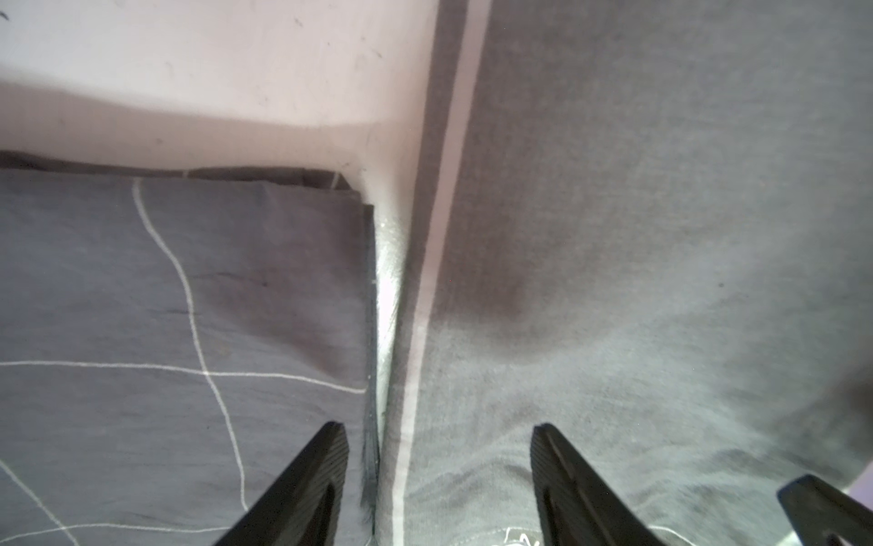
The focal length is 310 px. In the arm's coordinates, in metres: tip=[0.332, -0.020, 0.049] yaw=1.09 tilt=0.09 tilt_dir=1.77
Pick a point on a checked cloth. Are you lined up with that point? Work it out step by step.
Checked cloth: at (142, 307)
Going straight down, the gripper lands at: (432, 389)
Gap right in the picture ~ -0.091 m
Gap up in the picture ~ 0.036 m
Picture right, in the arm's axes = (cos(yaw), sin(yaw)) = (cos(1.09), sin(1.09)) = (0.462, 0.887)
Picture up, in the arm's axes = (-sin(yaw), cos(yaw)) = (-0.887, 0.462)
Move = gap right * picture right + gap up * picture up = -0.091 * (0.462, 0.887) + 0.036 * (-0.887, 0.462) = (-0.074, -0.064) m
New position = tip + move = (0.332, -0.020) + (-0.074, -0.064) = (0.258, -0.084) m
Length of the move = sqrt((-0.074)**2 + (-0.064)**2) = 0.098 m
Lined up (within 0.02 m)? 0.098 >= 0.02, so no
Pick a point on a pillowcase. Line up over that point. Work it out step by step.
Pillowcase: at (662, 236)
Going straight down, the gripper lands at: (432, 389)
Gap right in the picture ~ 0.065 m
Gap up in the picture ~ 0.057 m
Picture right, in the arm's axes = (cos(yaw), sin(yaw)) = (cos(1.09), sin(1.09)) = (0.462, 0.887)
Picture up, in the arm's axes = (-sin(yaw), cos(yaw)) = (-0.887, 0.462)
Move = gap right * picture right + gap up * picture up = 0.065 * (0.462, 0.887) + 0.057 * (-0.887, 0.462) = (-0.021, 0.084) m
New position = tip + move = (0.332, -0.020) + (-0.021, 0.084) = (0.311, 0.064) m
Length of the move = sqrt((-0.021)**2 + 0.084**2) = 0.087 m
Lined up before moving (within 0.02 m)? 0.087 >= 0.02, so no
